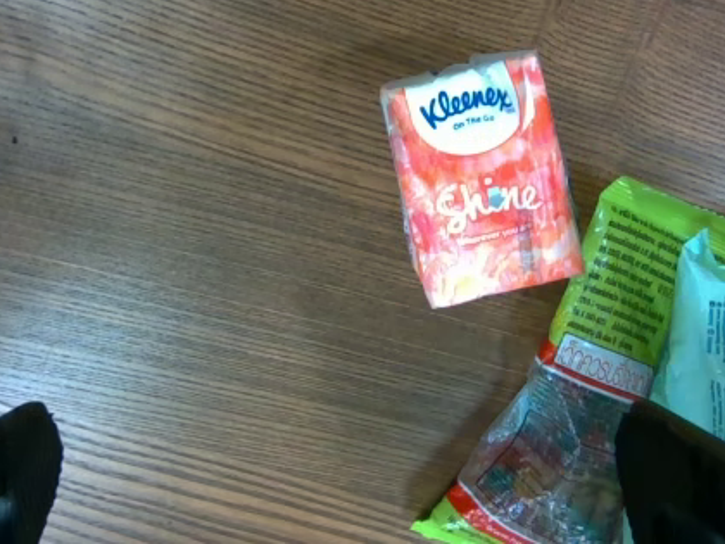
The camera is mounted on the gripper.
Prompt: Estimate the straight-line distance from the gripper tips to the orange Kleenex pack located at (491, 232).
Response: 104 mm.

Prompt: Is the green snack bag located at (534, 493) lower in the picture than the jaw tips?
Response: Yes.

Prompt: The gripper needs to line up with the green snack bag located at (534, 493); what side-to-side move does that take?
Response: Looks like 75 mm right.

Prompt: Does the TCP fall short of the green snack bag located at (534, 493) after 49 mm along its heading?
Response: yes

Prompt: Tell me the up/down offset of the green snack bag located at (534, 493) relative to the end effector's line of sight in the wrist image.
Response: Target offset 112 mm down.

